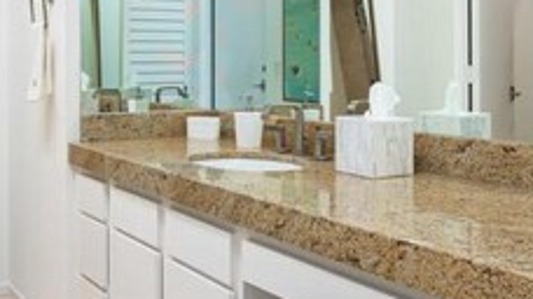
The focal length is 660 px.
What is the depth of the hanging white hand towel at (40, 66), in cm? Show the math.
Edges: (40, 22), (34, 101)
Real size ≈ 33.0 cm
Size in the image = √((40 - 34)² + (101 - 22)²) = 79 px
Depth = focal length × real size / size in the image = 660 × 33.0 / 79 = 275.7 cm
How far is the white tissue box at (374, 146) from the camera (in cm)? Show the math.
Edges: (334, 146), (414, 146)
Real size ≈ 21.4 cm
Size in the image = 414 - 334 = 80 px
Depth = focal length × real size / size in the image = 660 × 21.4 / 80 = 176.5 cm
